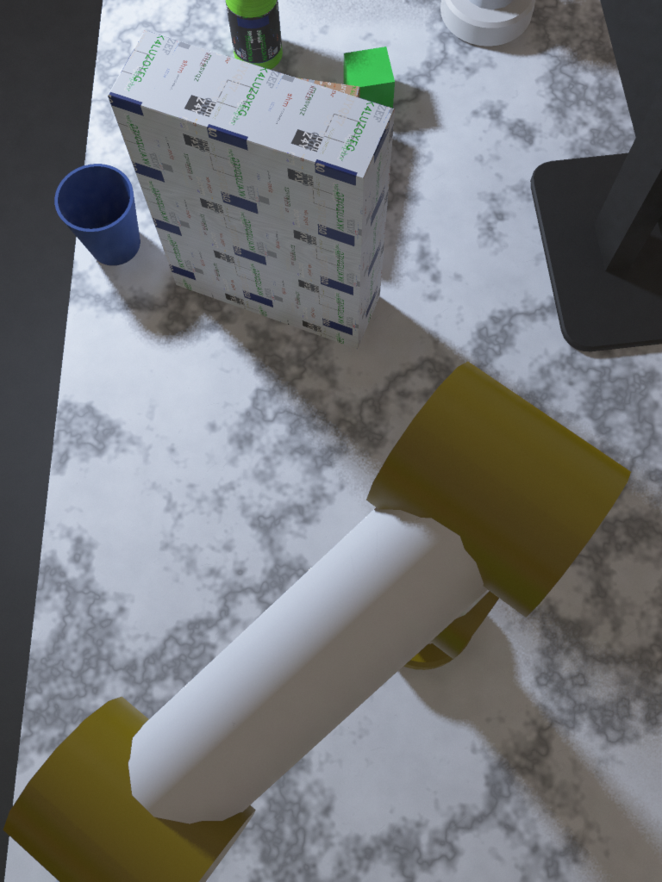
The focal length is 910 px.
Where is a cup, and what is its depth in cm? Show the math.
Location: (98, 208)
Edges: (72, 172), (138, 249)
Size in the image = √((138 − 72)² + (249 − 172)²) = 101 px
True size ≈ 9.9 cm
Depth = focal length × true size ÷ size in the image = 910 × 9.9 ÷ 101 = 89.2 cm
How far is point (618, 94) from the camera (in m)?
1.00
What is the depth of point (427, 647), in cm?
78.5
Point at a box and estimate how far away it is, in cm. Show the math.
Location: (259, 183)
Edges: (127, 150), (384, 231)
Size in the image = √((384 − 127)² + (231 − 150)²) = 269 px
True size ≈ 22.4 cm
Depth = focal length × true size ÷ size in the image = 910 × 22.4 ÷ 269 = 75.8 cm
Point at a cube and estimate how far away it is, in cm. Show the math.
Location: (371, 75)
Edges: (344, 77), (393, 77)
Size in the image = 393 − 344 = 49 px
True size ≈ 5.2 cm
Depth = focal length × true size ÷ size in the image = 910 × 5.2 ÷ 49 = 96.6 cm
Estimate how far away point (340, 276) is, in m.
0.78
